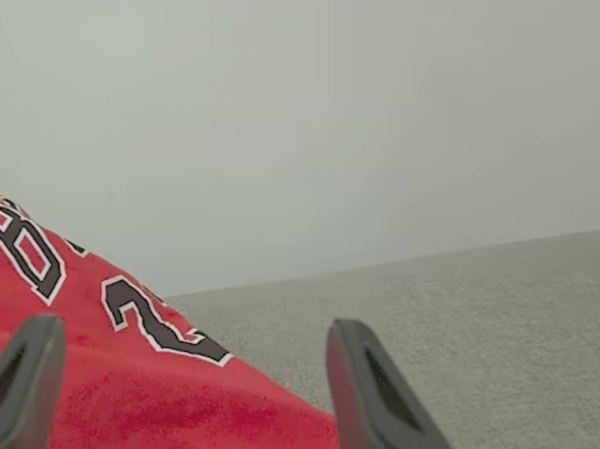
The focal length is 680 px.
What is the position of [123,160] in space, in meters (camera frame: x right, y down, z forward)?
(-0.143, -0.052, 0.530)

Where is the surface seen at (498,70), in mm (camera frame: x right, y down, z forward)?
(157, -124, 572)

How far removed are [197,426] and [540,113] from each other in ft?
1.568

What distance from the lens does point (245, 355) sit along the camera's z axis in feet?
1.064

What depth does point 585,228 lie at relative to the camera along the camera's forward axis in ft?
2.118

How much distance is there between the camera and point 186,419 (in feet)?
0.674

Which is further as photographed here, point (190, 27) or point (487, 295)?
point (190, 27)

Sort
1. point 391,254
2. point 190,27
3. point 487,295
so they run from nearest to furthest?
1. point 487,295
2. point 190,27
3. point 391,254

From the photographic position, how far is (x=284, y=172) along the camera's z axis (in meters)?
0.562

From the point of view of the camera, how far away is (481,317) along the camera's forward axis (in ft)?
1.123

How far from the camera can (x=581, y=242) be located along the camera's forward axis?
1.363 ft

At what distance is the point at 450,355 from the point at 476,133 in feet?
1.052

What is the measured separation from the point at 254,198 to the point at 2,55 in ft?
0.752

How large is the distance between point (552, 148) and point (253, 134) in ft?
0.854

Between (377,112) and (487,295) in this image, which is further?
(377,112)

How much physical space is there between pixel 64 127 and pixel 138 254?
0.123 metres

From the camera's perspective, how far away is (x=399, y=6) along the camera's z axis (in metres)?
0.534

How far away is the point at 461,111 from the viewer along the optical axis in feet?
1.904

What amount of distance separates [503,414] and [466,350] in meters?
0.047

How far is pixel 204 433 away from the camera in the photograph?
0.206 meters

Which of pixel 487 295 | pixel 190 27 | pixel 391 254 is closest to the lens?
pixel 487 295

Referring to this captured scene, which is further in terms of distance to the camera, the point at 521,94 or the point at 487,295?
the point at 521,94

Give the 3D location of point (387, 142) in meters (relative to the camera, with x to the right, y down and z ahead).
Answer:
(0.070, -0.068, 0.576)
